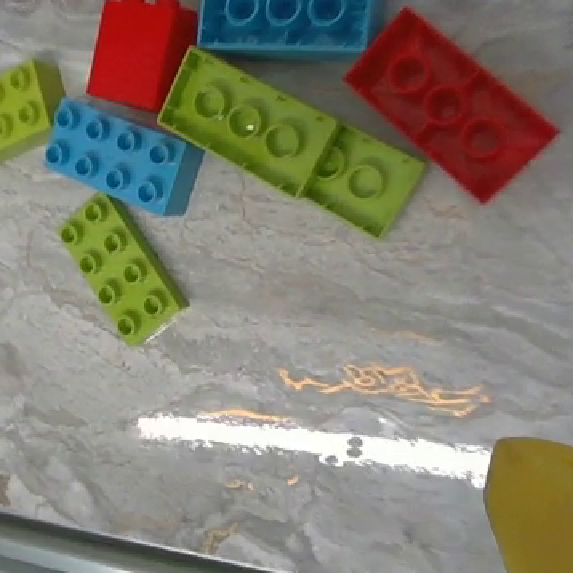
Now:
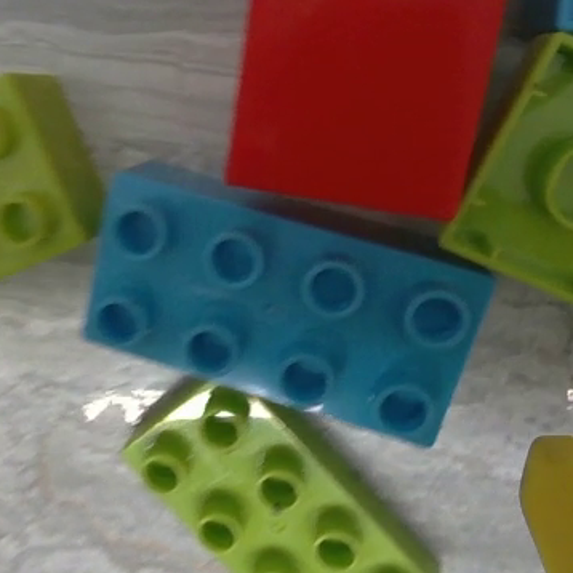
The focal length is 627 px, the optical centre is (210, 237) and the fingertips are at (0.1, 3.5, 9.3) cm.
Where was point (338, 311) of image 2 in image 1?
[126, 150]
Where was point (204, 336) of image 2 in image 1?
[81, 161]
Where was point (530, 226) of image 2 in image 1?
[191, 119]
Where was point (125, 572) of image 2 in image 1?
[57, 306]
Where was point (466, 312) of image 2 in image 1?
[166, 151]
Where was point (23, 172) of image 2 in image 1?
[30, 93]
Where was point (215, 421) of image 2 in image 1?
[91, 210]
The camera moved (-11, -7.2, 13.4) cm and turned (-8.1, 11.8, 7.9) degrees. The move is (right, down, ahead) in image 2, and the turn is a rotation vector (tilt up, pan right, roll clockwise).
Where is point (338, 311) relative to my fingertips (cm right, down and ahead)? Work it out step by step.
In image 1: (126, 150)
Lens distortion: small
Without the rotation = (126, 150) rotated by (8.1, -11.8, -7.9) degrees = (-35, 73)
Disparity in x = -35 − 338 = -373 px
Pixels from centre = -35 − 210 = -245 px
Depth = (focal length × move right − pixels from centre × move ahead) / disparity = (627 × (-11) − (-245) × 13.4) / (-373) = (-6897 − (-3283)) / (-373) = -3614 / (-373) = 9.7 cm
Right of the camera = (x − centre x) × depth / focal length = (338 − 210) × 9.7 / 627 = 2.0 cm
Down from the camera = (y − centre y) × depth / focal length = (311 − 237) × 9.7 / 627 = 1.1 cm
Offset = (right, down, depth) − fingertips = (2.0, 1.1, 9.7) − (0.1, 3.5, 9.3) = (1.9, -2.4, 0.4) cm
Between the fingers? no
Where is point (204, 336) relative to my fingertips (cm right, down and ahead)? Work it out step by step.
In image 1: (81, 161)
Lens distortion: small
Without the rotation = (81, 161) rotated by (8.1, -11.8, -7.9) degrees = (-84, 90)
Disparity in x = -84 − 204 = -288 px
Pixels from centre = -84 − 210 = -294 px
Depth = (focal length × move right − pixels from centre × move ahead) / disparity = (627 × (-11) − (-294) × 13.4) / (-288) = (-6897 − (-3939.6)) / (-288) = -2957.4 / (-288) = 10.3 cm
Right of the camera = (x − centre x) × depth / focal length = (204 − 210) × 10.3 / 627 = -0.1 cm
Down from the camera = (y − centre y) × depth / focal length = (336 − 237) × 10.3 / 627 = 1.6 cm
Offset = (right, down, depth) − fingertips = (-0.1, 1.6, 10.3) − (0.1, 3.5, 9.3) = (-0.2, -1.9, 1.0) cm
Between the fingers? no
